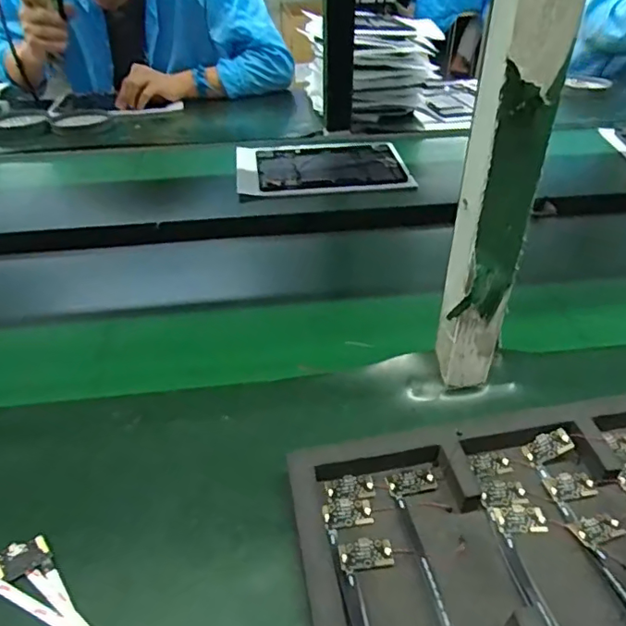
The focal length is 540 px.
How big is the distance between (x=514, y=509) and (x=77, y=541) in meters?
0.329

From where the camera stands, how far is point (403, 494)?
1.298 ft

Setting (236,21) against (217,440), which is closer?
(217,440)

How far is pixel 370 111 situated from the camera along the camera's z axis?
3.626 feet

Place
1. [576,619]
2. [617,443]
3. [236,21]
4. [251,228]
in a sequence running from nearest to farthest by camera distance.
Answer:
[576,619], [617,443], [251,228], [236,21]

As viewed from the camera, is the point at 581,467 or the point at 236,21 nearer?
the point at 581,467

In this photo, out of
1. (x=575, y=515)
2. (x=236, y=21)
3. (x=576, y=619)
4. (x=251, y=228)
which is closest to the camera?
(x=576, y=619)

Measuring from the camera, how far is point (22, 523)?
1.296ft

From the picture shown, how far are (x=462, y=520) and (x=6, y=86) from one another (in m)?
1.460

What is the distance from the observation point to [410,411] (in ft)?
1.580

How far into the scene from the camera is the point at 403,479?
0.406 meters

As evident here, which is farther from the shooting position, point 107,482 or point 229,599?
point 107,482

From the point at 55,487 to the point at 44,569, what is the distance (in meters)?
0.069

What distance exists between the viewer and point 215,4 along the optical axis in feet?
4.408

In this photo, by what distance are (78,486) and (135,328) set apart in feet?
0.830

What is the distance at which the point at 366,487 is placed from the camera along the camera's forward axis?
1.321 ft

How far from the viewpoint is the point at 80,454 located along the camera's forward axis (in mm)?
448

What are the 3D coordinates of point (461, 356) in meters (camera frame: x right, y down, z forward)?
(0.130, 0.039, 0.464)

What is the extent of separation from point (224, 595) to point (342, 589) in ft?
0.293

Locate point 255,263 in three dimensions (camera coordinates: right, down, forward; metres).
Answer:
(-0.095, -0.080, 0.921)

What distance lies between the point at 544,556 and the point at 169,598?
26.5 centimetres

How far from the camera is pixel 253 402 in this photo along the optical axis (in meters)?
0.499

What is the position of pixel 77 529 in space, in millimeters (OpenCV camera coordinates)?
(-180, 166, 401)
